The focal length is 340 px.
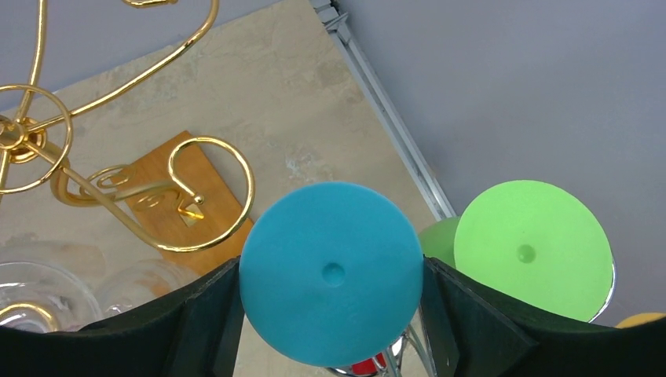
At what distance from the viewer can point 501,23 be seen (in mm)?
326

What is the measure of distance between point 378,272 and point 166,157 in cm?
42.0

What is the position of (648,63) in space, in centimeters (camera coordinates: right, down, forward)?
(21.5, -9.1, 23.5)

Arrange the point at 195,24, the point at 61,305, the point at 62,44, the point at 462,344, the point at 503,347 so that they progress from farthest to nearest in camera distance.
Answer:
1. the point at 195,24
2. the point at 62,44
3. the point at 61,305
4. the point at 462,344
5. the point at 503,347

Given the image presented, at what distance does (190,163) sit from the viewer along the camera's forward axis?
1.542 feet

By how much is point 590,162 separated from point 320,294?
0.299 m

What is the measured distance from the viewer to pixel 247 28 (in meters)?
0.537

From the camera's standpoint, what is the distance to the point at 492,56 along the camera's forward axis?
1.169 ft

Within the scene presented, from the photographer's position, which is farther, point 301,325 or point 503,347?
point 301,325

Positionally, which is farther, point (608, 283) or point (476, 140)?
point (476, 140)

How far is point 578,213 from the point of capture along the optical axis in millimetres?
169

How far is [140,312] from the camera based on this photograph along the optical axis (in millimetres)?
85

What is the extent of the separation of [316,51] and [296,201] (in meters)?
0.457

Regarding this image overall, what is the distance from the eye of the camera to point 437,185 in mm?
552

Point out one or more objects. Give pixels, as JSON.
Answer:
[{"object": "hanging blue wine glass", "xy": [330, 271]}]

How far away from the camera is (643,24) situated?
0.228m

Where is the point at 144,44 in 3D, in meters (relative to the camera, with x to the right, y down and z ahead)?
(-0.286, -0.219, 0.497)

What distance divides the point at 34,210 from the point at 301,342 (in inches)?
20.10
